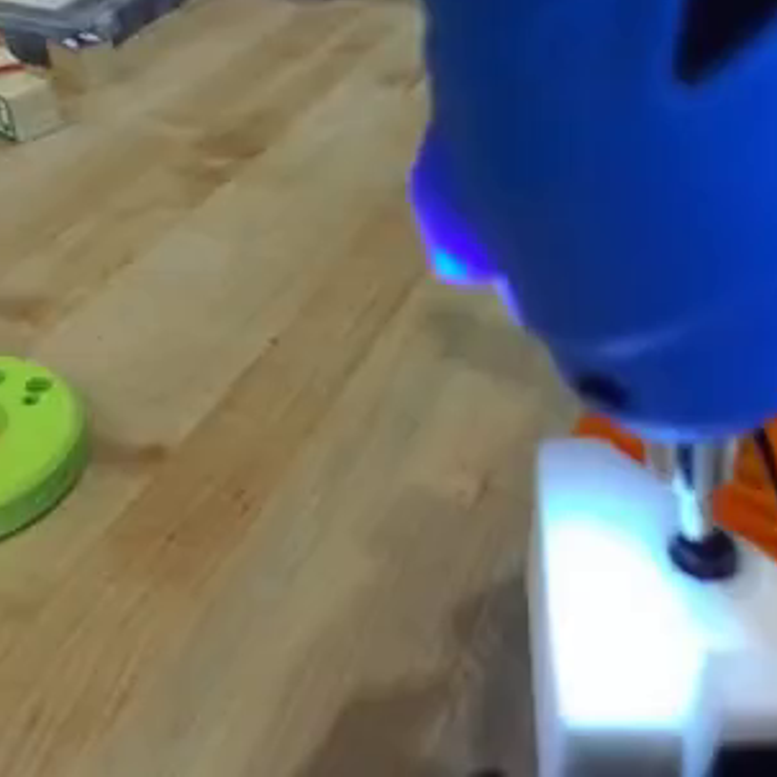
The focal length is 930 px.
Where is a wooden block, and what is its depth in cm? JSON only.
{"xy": [21, 111], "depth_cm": 54.0}
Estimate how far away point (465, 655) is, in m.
0.311
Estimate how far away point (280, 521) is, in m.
0.348
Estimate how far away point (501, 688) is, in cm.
30.3
